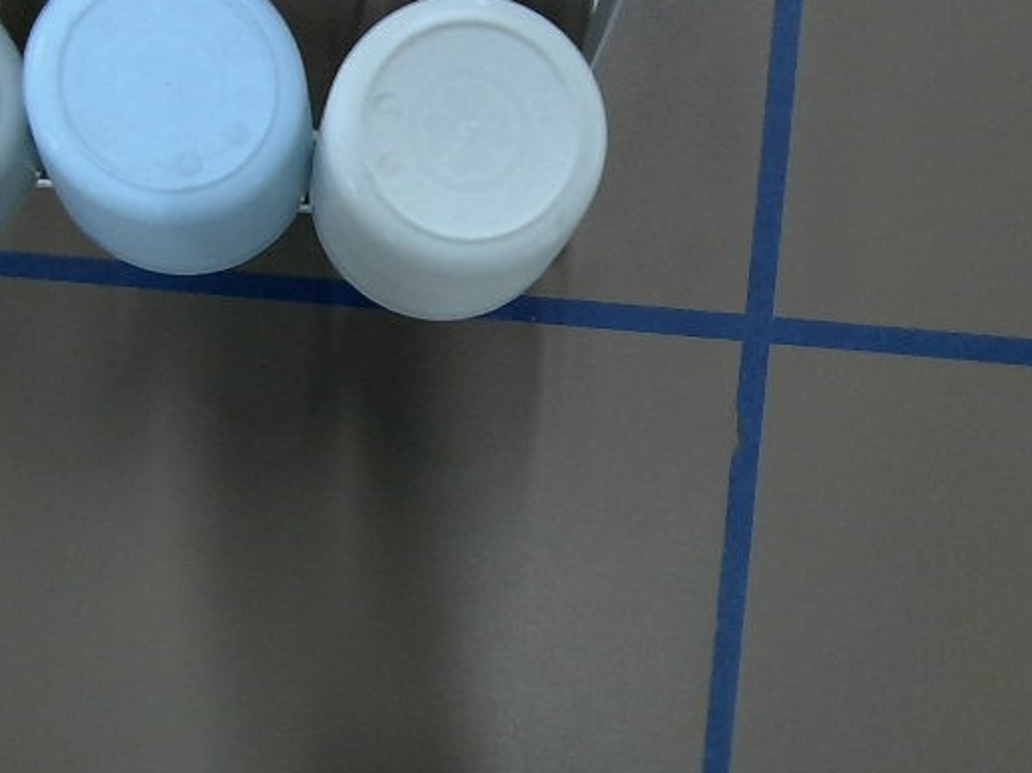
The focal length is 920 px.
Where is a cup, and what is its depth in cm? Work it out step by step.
Location: (164, 68)
Opposite edges: (38, 145), (304, 78)
Apparent span = sqrt((304 - 38)**2 + (145 - 78)**2) = 274 px
True span ~ 5.6 cm
Depth = focal length * true span / apparent span = 920 * 5.6 / 274 = 18.8 cm
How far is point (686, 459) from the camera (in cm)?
33.8
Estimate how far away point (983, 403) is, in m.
0.33
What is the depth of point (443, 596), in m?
0.34
